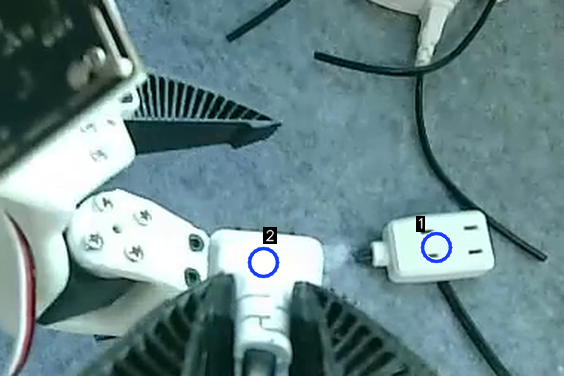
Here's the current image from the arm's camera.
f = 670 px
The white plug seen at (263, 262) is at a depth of 5 inches.
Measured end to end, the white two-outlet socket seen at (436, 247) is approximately 2 inches.
